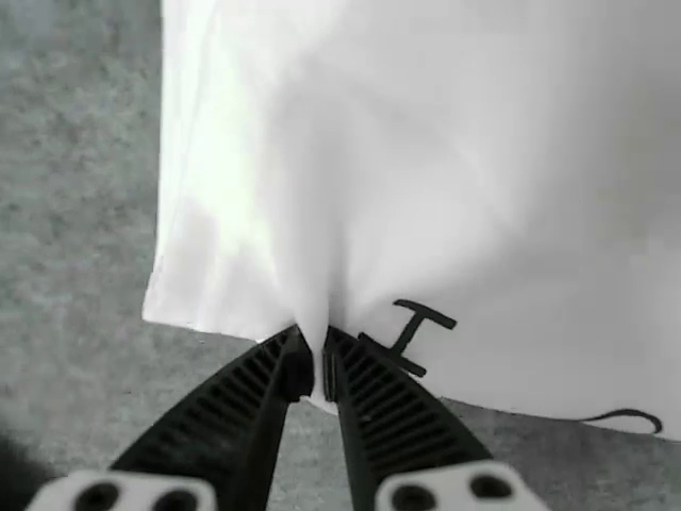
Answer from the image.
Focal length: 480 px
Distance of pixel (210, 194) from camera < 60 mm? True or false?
False.
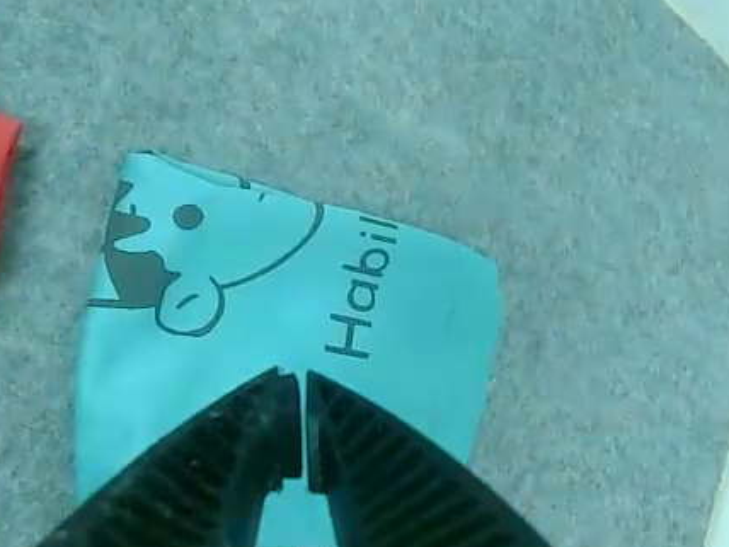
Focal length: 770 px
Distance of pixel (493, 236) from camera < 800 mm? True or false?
True.
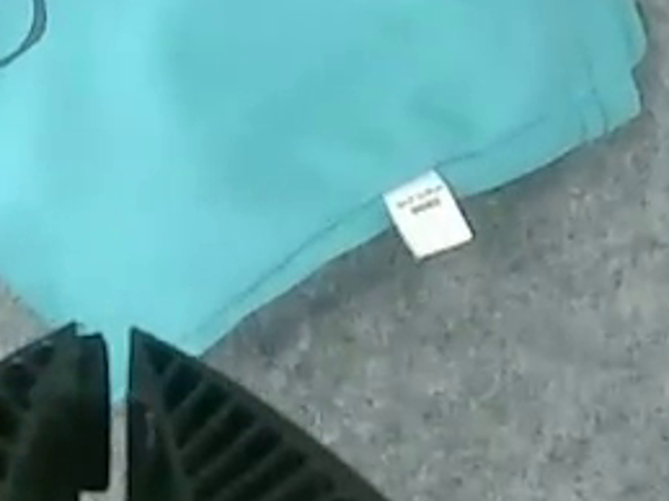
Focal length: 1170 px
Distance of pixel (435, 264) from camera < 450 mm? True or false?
True.
